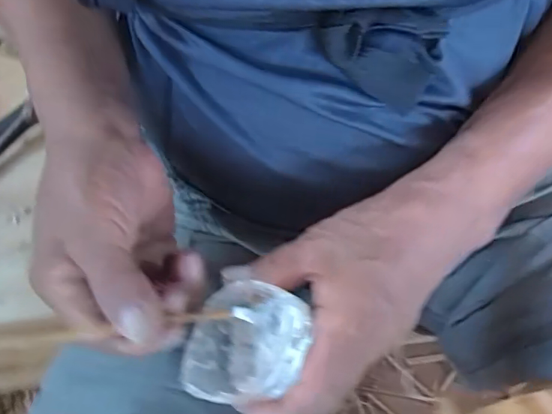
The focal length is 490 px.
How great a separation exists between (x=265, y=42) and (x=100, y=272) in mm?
142

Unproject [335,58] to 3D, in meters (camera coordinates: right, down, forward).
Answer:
(0.030, -0.075, 0.249)

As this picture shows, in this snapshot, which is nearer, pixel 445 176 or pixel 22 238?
pixel 445 176

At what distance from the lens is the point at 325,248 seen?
0.804 ft

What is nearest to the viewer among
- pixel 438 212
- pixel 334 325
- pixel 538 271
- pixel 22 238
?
pixel 334 325

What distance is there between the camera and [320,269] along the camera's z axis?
241 mm

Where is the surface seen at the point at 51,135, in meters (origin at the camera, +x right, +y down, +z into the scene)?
(-0.115, -0.037, 0.253)

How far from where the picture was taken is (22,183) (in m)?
0.542

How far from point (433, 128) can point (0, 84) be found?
55.1cm

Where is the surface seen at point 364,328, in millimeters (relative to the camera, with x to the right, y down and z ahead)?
(40, 55, 221)

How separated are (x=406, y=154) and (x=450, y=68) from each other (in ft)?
0.163

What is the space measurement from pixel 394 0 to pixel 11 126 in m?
0.486

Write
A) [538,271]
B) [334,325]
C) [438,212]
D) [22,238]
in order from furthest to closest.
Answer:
[22,238] > [538,271] > [438,212] > [334,325]

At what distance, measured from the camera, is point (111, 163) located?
238mm

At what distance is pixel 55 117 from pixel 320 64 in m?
0.141

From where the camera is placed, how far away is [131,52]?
316 mm

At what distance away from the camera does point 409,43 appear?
0.255 meters

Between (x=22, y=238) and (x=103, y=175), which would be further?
(x=22, y=238)

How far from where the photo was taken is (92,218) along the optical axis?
0.736 feet

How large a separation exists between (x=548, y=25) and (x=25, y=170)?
20.20 inches

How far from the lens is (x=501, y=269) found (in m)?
0.338

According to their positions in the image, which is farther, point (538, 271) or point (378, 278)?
point (538, 271)

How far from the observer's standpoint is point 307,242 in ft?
0.824
